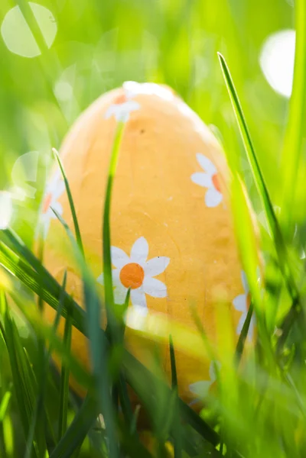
[request] Quick question, how long is the easter egg near (151, 221), in inches? Use a full sentence.
[reply] A ruler laid along the easter egg near (151, 221) would read about 2.3 in.
[request] Report the depth value at the easter egg near (151, 221). (Unit: inches) Use a full sentence.
[reply] In camera coordinates, the easter egg near (151, 221) has a depth of 6.1 in.
[request] Give me the range from the camera to the blade of grass in foreground near (262, 188). (Unit: inches) Use a full sentence.
[reply] From the look of it, the blade of grass in foreground near (262, 188) is 5.6 in from the camera.
